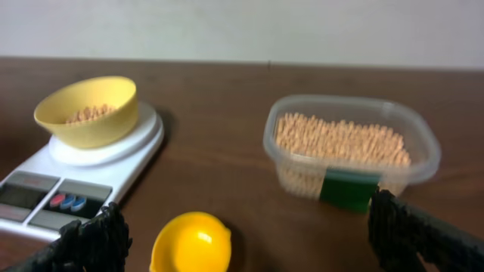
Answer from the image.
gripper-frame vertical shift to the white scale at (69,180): 4 inches down
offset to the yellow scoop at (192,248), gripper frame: 2 inches to the left, 4 inches down and 3 inches forward
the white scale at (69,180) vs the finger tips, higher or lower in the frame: higher
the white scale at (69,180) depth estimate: 11 inches
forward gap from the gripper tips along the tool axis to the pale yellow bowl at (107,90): 11 inches
